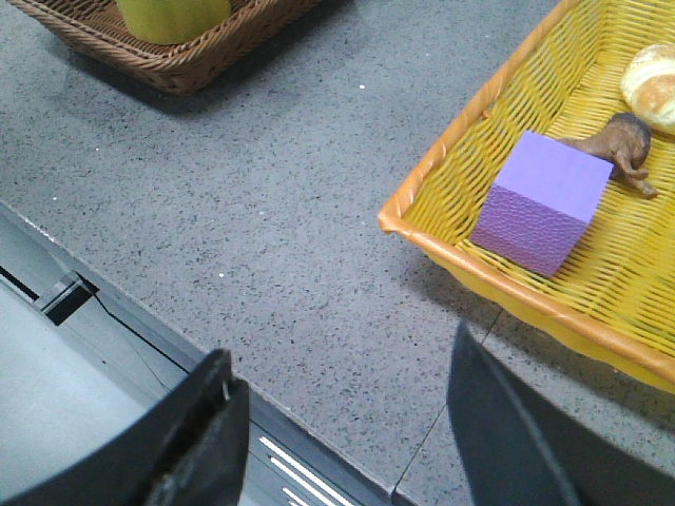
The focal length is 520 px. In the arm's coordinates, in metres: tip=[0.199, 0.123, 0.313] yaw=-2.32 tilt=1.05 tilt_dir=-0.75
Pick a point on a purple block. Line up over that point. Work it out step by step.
Purple block: pixel (546, 190)
Where the gripper would land: below the picture
Gap right in the picture ≈ 0.123 m
Gap up in the picture ≈ 0.175 m
Picture right, in the arm's axes = (cos(yaw), sin(yaw)) = (cos(-2.32), sin(-2.32)) = (-0.681, -0.732)
Picture up, in the arm's axes = (-sin(yaw), cos(yaw)) = (0.732, -0.681)
Move = gap right × picture right + gap up × picture up = 0.123 × (-0.681, -0.732) + 0.175 × (0.732, -0.681) = (0.044, -0.209) m
Goal = tip + move = (0.199, 0.123) + (0.044, -0.209) = (0.243, -0.086) m
Length of the move = √(0.044² + (-0.209)²) = 0.214 m
Already lined up (within 0.02 m)? 0.214 ≥ 0.02, so no
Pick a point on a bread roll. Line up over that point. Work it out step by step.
Bread roll: pixel (648, 81)
Where the gripper would land: below the picture
Gap right in the picture ≈ 0.249 m
Gap up in the picture ≈ 0.318 m
Picture right, in the arm's axes = (cos(yaw), sin(yaw)) = (cos(-2.32), sin(-2.32)) = (-0.681, -0.732)
Picture up, in the arm's axes = (-sin(yaw), cos(yaw)) = (0.732, -0.681)
Move = gap right × picture right + gap up × picture up = 0.249 × (-0.681, -0.732) + 0.318 × (0.732, -0.681) = (0.063, -0.399) m
Goal = tip + move = (0.199, 0.123) + (0.063, -0.399) = (0.262, -0.276) m
Length of the move = √(0.063² + (-0.399)²) = 0.404 m
Already lined up (within 0.02 m)? 0.404 ≥ 0.02, so no
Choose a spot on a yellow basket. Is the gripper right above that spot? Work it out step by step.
Yellow basket: pixel (608, 305)
Where the gripper would land: below the picture
Gap right in the picture ≈ 0.169 m
Gap up in the picture ≈ 0.133 m
Picture right, in the arm's axes = (cos(yaw), sin(yaw)) = (cos(-2.32), sin(-2.32)) = (-0.681, -0.732)
Picture up, in the arm's axes = (-sin(yaw), cos(yaw)) = (0.732, -0.681)
Move = gap right × picture right + gap up × picture up = 0.169 × (-0.681, -0.732) + 0.133 × (0.732, -0.681) = (-0.018, -0.214) m
Goal = tip + move = (0.199, 0.123) + (-0.018, -0.214) = (0.181, -0.091) m
Length of the move = √((-0.018)² + (-0.214)²) = 0.215 m
Lined up (within 0.02 m)? 0.215 ≥ 0.02, so no
